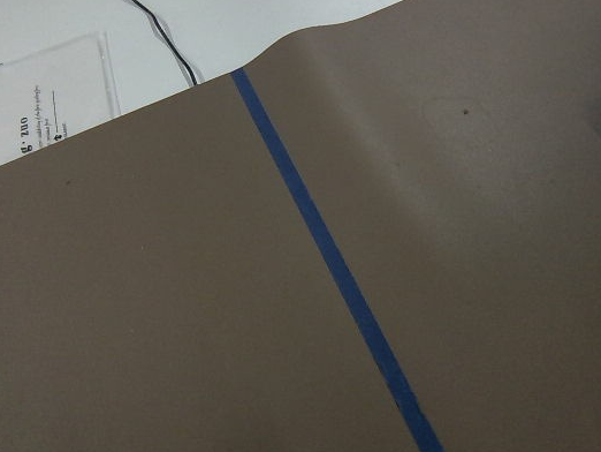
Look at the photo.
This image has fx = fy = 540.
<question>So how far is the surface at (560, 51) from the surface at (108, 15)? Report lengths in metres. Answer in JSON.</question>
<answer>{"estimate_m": 0.49}</answer>
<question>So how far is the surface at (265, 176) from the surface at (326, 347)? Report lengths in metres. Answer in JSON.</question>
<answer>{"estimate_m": 0.12}</answer>
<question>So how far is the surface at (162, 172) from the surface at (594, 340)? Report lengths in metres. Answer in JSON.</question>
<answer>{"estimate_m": 0.27}</answer>
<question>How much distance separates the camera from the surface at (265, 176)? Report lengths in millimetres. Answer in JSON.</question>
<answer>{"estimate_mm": 343}</answer>
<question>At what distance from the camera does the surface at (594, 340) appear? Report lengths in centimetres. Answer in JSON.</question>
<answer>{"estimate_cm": 26}</answer>
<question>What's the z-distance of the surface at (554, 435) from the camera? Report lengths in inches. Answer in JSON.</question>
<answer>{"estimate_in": 10}</answer>
